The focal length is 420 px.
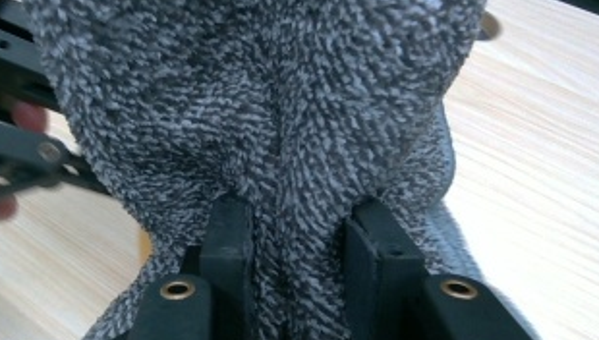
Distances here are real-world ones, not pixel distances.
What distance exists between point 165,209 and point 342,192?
0.039 meters

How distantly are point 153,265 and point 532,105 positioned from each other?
1.210 feet

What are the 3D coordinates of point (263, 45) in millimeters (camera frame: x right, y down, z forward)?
(-7, -23, 79)

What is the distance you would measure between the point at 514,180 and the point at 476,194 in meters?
0.035

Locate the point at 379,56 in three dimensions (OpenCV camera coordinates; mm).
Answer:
(13, -19, 73)

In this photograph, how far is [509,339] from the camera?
0.057m

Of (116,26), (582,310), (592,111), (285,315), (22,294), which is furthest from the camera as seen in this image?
(592,111)

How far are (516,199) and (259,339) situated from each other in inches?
11.06

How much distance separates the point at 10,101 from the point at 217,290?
16.3 cm

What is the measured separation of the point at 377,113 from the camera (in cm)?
7.7

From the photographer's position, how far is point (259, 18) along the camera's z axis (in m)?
0.077

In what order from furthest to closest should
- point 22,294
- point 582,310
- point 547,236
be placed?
point 547,236, point 582,310, point 22,294

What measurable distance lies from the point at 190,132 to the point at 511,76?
1.234 ft

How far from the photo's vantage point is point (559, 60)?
0.409m

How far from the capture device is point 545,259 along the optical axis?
0.293 meters

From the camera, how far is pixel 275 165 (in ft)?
0.287

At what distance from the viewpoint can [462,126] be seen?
0.350 metres

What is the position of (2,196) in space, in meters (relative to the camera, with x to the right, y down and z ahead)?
(-0.113, 0.010, 0.149)

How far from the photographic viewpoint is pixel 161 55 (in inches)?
2.93

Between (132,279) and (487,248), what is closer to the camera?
(132,279)

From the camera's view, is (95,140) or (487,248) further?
(487,248)

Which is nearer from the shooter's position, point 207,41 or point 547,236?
point 207,41

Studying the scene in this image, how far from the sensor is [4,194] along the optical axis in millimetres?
149
